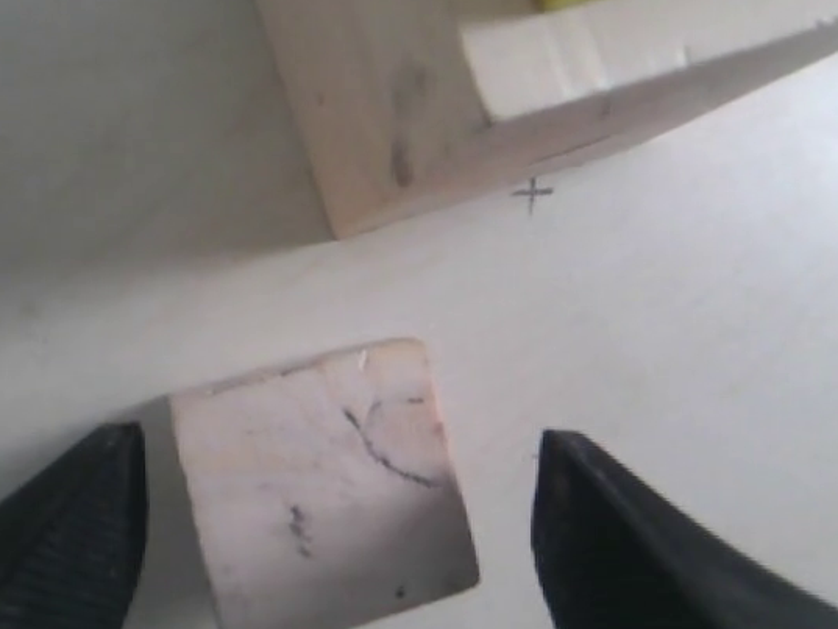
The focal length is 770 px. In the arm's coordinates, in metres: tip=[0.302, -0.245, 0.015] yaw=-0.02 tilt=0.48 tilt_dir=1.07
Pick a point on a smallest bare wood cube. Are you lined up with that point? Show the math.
Smallest bare wood cube: pixel (312, 492)
Going straight down, the gripper lands at: (352, 483)
Gap right in the picture ≈ -0.007 m
Gap up in the picture ≈ 0.000 m
Picture right, in the arm's axes = (cos(yaw), sin(yaw)) = (cos(-0.02), sin(-0.02)) = (1.000, -0.020)
Picture up, in the arm's axes = (-sin(yaw), cos(yaw)) = (0.020, 1.000)
Move = gap right × picture right + gap up × picture up = -0.007 × (1.000, -0.020) + 0.000 × (0.020, 1.000) = (-0.007, 0.000) m
Target = tip + move = (0.302, -0.245) + (-0.007, 0.000) = (0.295, -0.245) m
Distance to move = √((-0.007)² + 0.000²) = 0.007 m
Lined up (within 0.02 m)? 0.007 < 0.02, so yes
